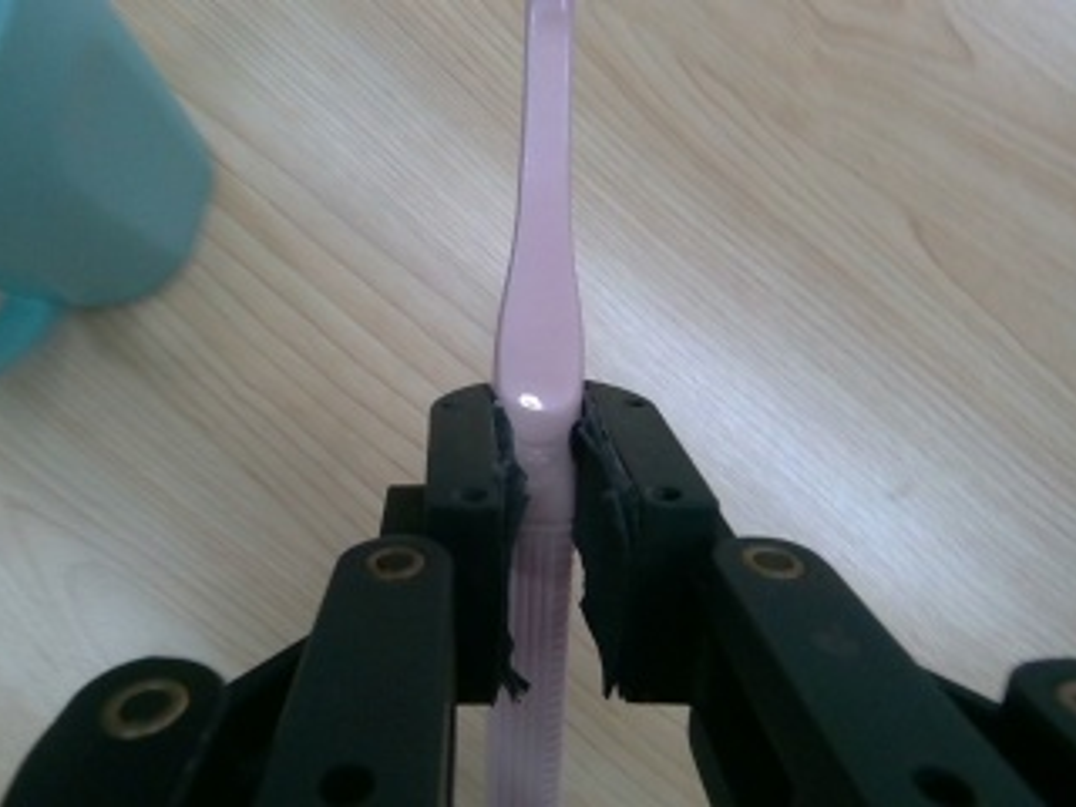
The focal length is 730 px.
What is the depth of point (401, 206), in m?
0.22
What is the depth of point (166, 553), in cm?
21.6
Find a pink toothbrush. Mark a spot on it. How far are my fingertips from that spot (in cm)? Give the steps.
Where the fingertips would meet: at (530, 459), depth ~ 11.2 cm
Pink toothbrush: at (539, 321), depth ~ 9.7 cm
Forward = object depth - fingertip depth = 9.7 - 11.2 = -1.5 cm
Right of the fingertips ~ 0.0 cm
Down from the fingertips ~ -1.9 cm
Distance = sqrt(forward**2 + right**2 + down**2) = sqrt((-1.5)**2 + 0.0**2 + (-1.9)**2) = 2.4 cm
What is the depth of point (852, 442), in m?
0.20
